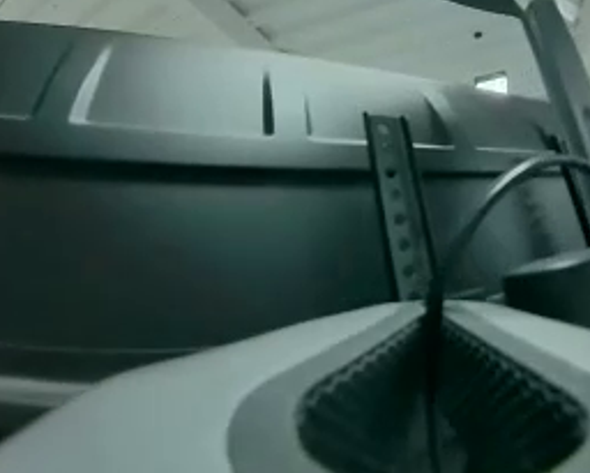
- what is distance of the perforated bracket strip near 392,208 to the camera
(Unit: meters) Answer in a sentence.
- Looking through the camera, the perforated bracket strip near 392,208 is about 0.205 meters away.
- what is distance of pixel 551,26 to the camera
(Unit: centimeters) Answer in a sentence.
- Pixel 551,26 lies at roughly 18.5 centimeters from the camera.
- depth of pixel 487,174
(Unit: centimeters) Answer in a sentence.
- Looking through the camera, pixel 487,174 is about 26.6 centimeters away.
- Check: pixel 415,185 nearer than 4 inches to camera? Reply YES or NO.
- NO
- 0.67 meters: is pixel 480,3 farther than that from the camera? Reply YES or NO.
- NO
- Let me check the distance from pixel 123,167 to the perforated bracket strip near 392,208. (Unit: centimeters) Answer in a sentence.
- A straight line from pixel 123,167 to the perforated bracket strip near 392,208 would be 16.3 centimeters long.
